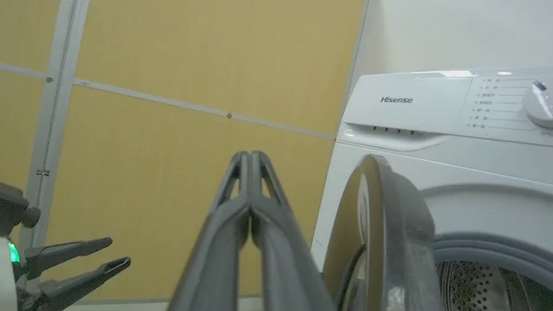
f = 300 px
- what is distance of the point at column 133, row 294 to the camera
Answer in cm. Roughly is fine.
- Looks like 103 centimeters.
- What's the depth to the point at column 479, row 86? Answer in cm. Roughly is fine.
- It's 43 centimeters away.
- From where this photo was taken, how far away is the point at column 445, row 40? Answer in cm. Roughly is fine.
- It's about 114 centimeters away.
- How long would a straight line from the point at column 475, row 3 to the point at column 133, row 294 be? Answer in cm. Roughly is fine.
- I'd say 160 centimeters.
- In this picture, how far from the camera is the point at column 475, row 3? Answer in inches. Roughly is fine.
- Estimated at 42 inches.
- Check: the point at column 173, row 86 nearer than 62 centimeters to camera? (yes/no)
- no
